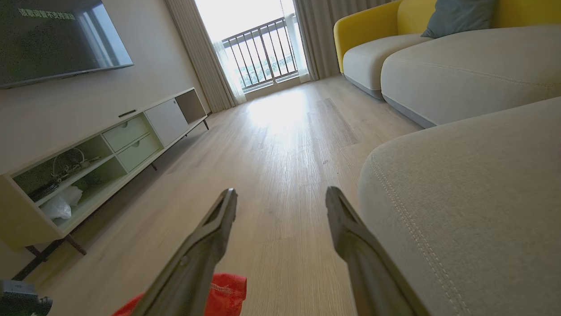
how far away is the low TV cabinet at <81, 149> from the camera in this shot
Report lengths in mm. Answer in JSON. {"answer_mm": 1287}
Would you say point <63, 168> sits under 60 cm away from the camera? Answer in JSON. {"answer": false}
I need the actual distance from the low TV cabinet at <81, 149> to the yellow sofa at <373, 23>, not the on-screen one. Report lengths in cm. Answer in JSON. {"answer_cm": 273.1}
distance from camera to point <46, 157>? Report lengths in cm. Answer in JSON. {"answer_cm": 101.6}
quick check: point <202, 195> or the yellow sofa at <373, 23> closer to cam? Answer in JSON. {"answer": "point <202, 195>"}
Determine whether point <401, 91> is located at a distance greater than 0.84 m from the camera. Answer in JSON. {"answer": true}
